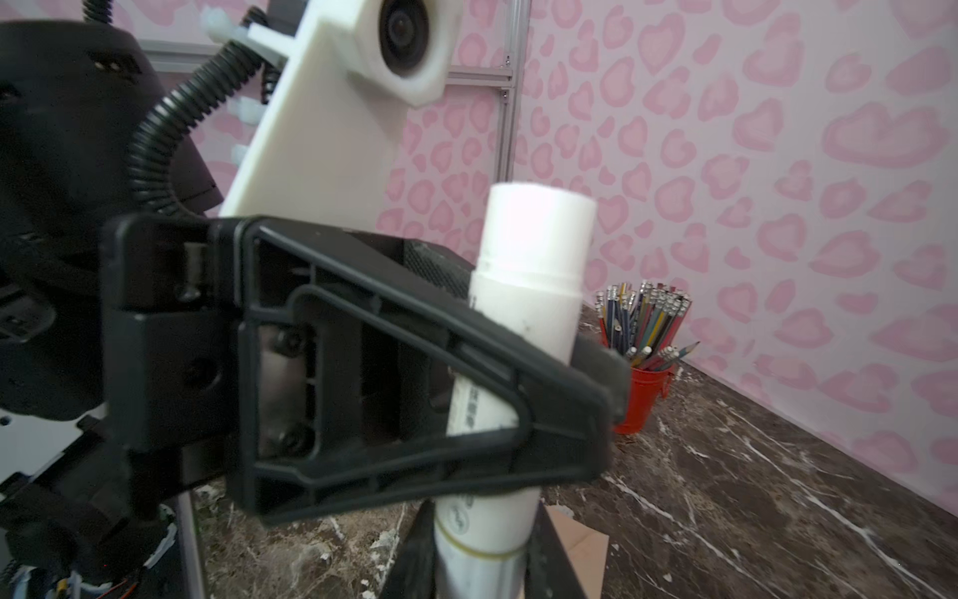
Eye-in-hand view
Check the wrist cam and decide if the hand goes up or down to aim at the white cylindrical plastic glue stick at (529, 270). Answer in a sentence.
Answer:
For the fingers to point right at the white cylindrical plastic glue stick at (529, 270), the wrist-cam view says move up.
